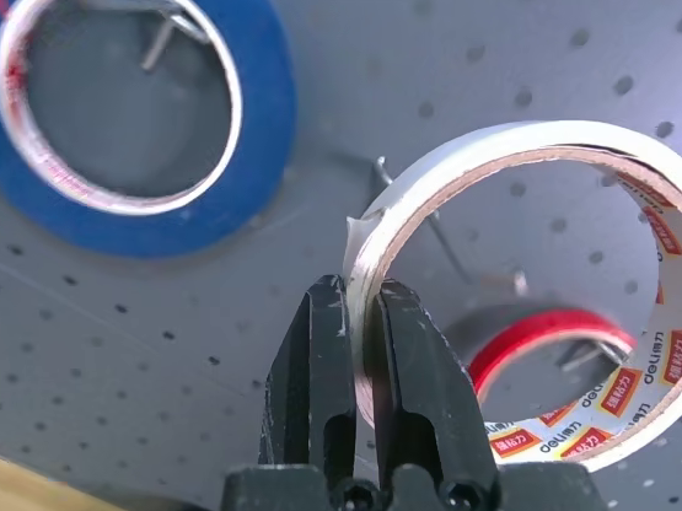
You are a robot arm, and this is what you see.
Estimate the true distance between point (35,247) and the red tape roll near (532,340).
roughly 0.219 meters
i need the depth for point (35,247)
roughly 0.202 meters
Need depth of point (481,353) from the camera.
roughly 0.230 meters
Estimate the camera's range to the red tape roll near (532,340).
roughly 0.216 meters
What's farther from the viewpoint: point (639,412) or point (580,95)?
point (580,95)
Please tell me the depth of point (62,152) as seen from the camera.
roughly 0.180 meters
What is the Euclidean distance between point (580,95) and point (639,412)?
roughly 0.112 meters
